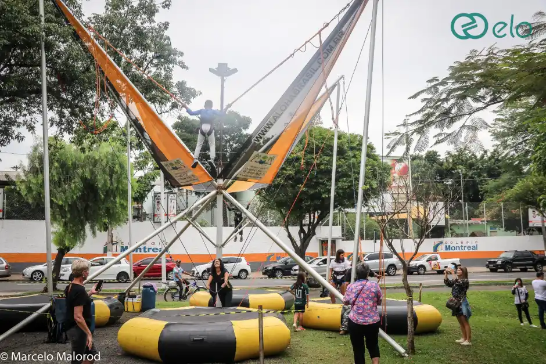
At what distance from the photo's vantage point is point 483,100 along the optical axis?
26.4 ft

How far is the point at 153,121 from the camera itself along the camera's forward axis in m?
9.55

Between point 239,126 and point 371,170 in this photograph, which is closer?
point 371,170

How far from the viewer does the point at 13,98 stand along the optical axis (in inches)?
429

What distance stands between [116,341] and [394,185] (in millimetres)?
8043

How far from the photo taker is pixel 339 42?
887cm

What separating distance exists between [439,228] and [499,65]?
119 ft

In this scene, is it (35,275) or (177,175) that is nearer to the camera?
(177,175)

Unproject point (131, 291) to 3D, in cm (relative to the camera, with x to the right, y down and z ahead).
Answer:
(-533, 411, 1773)

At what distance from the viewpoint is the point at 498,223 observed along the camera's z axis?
3753 centimetres

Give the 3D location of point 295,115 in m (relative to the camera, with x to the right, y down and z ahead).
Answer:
(0.45, -1.31, 9.23)

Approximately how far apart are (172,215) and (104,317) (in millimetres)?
14497

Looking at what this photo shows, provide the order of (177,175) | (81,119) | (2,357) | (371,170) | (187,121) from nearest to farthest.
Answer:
(2,357), (177,175), (81,119), (371,170), (187,121)

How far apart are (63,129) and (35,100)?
1154 millimetres

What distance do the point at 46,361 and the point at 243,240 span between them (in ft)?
89.2

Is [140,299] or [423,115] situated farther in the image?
[140,299]

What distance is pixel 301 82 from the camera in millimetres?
8945

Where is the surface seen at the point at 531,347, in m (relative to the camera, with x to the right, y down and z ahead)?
(4.82, 3.09, 8.78)

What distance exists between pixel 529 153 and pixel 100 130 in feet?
40.9

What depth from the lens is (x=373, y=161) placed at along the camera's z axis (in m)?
26.2

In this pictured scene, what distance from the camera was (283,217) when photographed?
27.8m

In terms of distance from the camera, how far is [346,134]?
82.2 feet

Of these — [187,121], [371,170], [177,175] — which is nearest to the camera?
[177,175]
